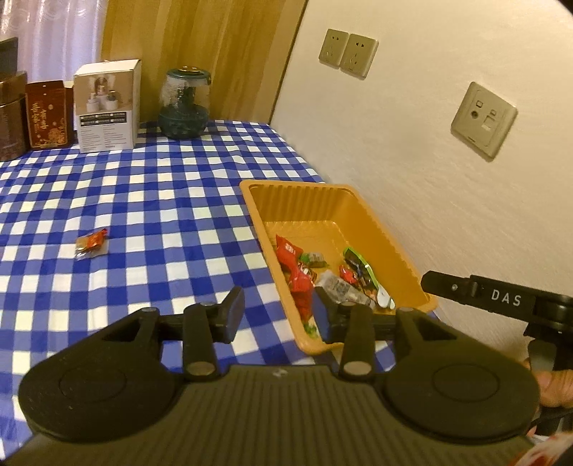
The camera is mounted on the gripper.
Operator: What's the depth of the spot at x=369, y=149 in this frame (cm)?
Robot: 47.0 cm
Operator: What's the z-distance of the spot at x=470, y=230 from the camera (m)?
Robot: 0.315 m
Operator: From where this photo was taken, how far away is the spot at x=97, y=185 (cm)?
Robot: 39.6 cm
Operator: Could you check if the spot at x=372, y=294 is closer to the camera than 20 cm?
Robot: no
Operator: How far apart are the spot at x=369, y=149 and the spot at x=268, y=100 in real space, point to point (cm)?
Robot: 39.2 cm
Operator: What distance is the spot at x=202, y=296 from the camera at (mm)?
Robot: 304 mm
